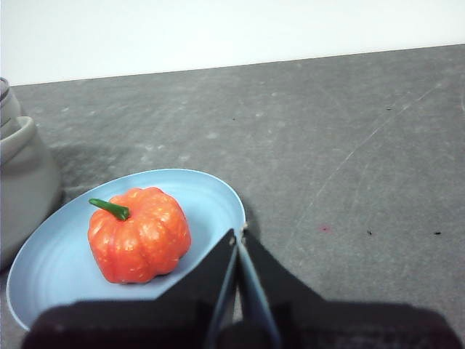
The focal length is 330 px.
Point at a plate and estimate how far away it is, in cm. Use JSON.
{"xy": [211, 193], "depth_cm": 34.1}
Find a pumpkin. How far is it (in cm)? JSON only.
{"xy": [139, 234], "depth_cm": 24.4}
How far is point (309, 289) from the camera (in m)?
0.086
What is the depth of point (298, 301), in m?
0.077
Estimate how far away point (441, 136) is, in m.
0.386
